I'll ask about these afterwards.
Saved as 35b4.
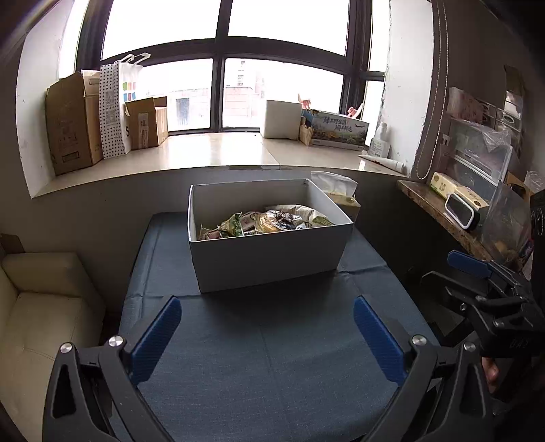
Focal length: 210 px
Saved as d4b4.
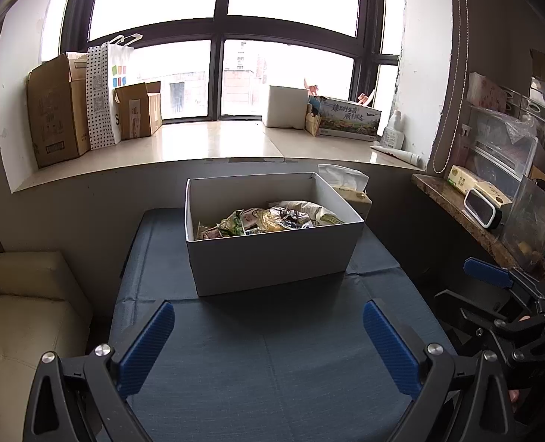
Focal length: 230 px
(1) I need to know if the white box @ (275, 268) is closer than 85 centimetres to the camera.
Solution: Yes.
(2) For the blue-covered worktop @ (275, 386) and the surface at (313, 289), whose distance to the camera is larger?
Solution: The surface at (313, 289) sits farther back.
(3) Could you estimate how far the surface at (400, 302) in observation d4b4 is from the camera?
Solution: 37.4 centimetres.
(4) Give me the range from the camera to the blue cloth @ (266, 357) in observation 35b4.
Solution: About 27.6 centimetres from the camera.
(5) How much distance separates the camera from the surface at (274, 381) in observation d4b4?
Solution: About 25.0 centimetres from the camera.
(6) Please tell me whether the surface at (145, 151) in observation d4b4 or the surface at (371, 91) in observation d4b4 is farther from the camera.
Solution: That's the surface at (371, 91) in observation d4b4.
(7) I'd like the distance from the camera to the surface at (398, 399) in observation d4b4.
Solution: Estimated at 21.8 centimetres.
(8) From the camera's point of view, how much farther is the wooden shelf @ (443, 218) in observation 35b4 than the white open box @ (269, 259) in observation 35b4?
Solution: 12.9 centimetres farther.
